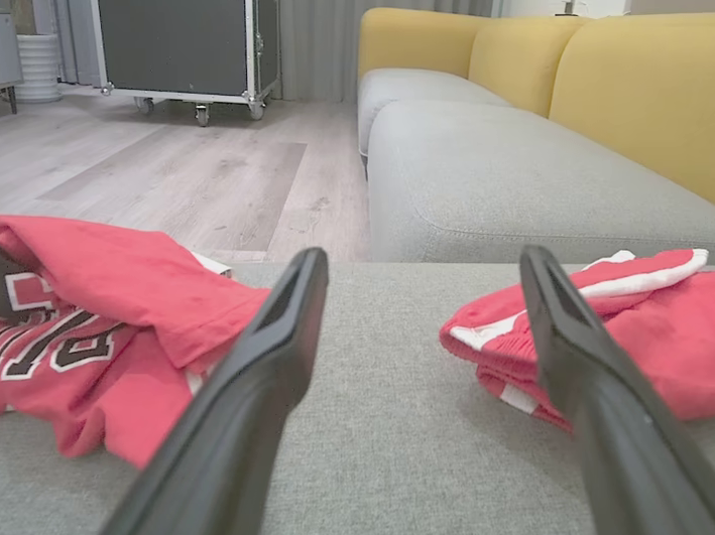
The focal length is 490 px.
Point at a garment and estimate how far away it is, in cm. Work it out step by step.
Pixel: (82, 320)
Edges: (64, 455), (106, 226)
Size in the image = sqrt((106 - 64)^2 + (455 - 226)^2) = 233 px
Actual size: about 11.7 cm
Depth = focal length * actual size / size in the image = 490 * 11.7 / 233 = 24.6 cm
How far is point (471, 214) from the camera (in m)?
0.68
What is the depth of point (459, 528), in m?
0.20
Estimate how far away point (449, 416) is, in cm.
26.3
